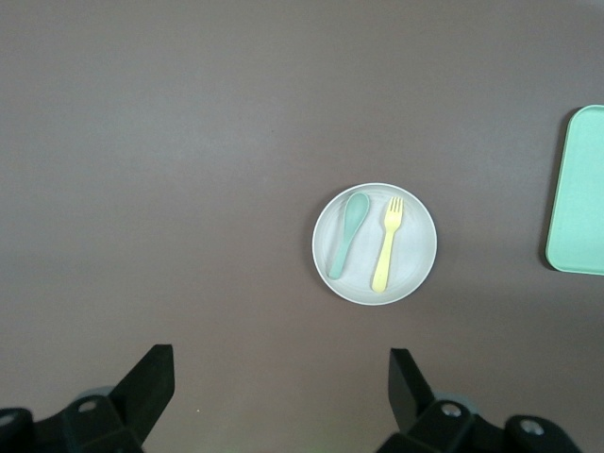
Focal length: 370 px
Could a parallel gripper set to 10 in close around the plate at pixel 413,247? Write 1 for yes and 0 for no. 1
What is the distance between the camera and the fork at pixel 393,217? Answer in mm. 589
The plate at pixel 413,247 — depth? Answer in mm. 606
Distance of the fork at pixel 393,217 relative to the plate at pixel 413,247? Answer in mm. 65
